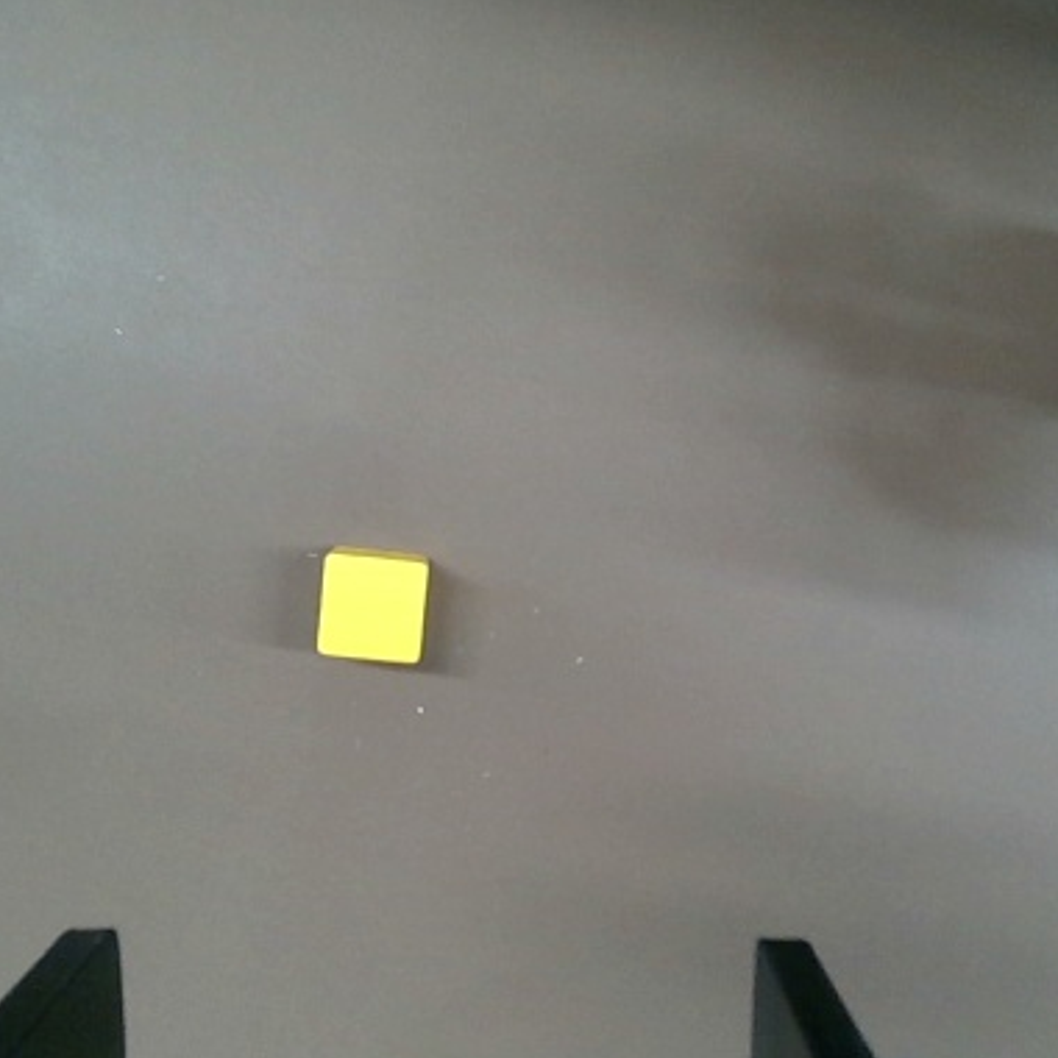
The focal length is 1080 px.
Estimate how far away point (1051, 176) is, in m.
0.567
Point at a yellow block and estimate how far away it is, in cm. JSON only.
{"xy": [374, 588], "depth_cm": 51.8}
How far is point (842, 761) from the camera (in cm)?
58.9
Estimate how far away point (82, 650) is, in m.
0.559
